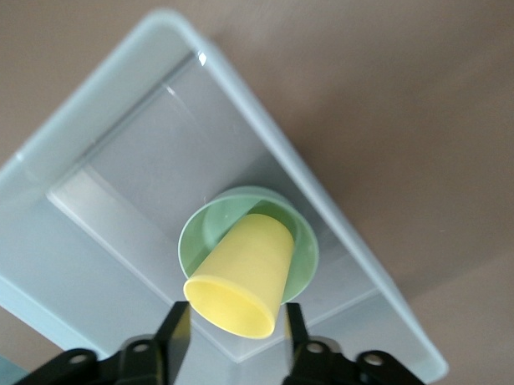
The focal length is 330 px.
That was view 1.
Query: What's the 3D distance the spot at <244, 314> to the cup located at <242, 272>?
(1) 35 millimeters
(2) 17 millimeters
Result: (1)
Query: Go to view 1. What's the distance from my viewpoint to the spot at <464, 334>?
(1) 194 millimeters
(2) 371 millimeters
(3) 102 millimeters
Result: (2)
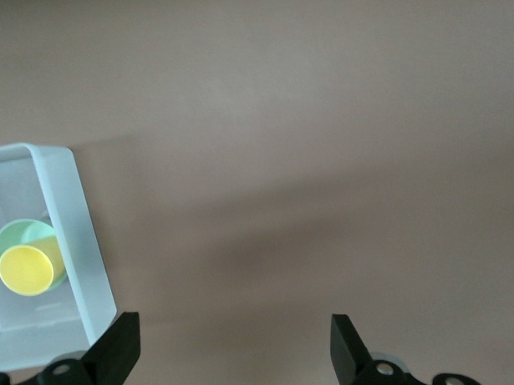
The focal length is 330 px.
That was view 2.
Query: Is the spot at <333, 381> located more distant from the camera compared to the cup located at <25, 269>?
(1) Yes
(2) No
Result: (1)
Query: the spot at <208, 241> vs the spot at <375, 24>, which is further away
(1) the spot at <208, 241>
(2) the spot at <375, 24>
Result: (1)
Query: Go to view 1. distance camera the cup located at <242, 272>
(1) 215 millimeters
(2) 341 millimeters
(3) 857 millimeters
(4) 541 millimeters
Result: (1)
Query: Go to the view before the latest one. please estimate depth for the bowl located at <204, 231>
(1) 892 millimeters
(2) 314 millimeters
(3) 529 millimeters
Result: (2)
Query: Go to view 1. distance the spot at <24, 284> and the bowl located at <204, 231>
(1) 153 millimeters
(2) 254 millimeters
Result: (1)
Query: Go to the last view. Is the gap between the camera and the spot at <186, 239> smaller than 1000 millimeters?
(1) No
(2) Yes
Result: (2)
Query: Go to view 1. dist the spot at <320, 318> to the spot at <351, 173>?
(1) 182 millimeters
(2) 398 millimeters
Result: (1)
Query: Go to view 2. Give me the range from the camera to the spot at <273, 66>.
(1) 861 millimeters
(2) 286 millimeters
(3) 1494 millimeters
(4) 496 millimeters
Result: (4)
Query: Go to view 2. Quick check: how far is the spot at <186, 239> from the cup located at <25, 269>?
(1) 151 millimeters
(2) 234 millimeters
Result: (2)
